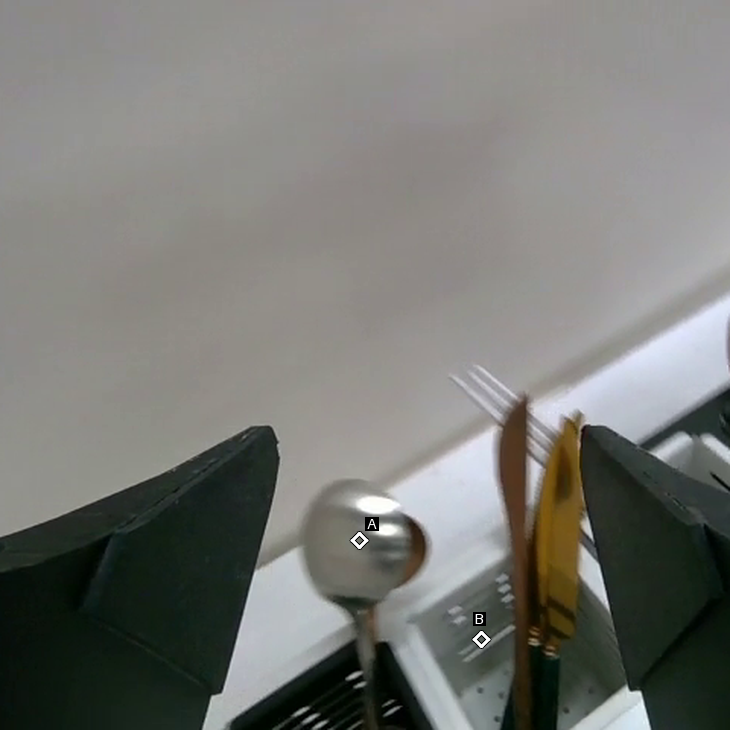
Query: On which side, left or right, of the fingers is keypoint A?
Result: left
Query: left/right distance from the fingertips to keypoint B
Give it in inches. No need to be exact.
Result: right by 1 inch
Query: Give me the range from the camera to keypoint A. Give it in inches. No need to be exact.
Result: 9 inches
